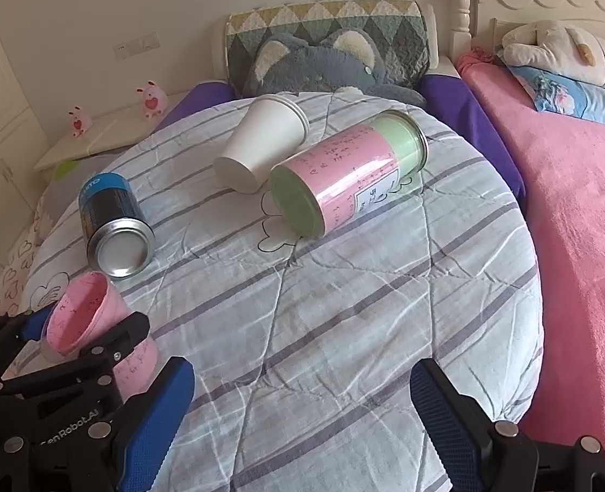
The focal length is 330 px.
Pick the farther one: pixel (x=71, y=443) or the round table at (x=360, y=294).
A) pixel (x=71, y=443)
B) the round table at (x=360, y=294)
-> B
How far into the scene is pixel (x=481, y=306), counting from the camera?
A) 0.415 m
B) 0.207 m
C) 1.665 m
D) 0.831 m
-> B
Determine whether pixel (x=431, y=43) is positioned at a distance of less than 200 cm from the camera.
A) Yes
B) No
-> A
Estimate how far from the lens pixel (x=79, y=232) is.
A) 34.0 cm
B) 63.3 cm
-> A
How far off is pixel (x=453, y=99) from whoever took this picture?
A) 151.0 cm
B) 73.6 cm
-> B
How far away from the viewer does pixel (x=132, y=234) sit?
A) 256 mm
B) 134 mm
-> A
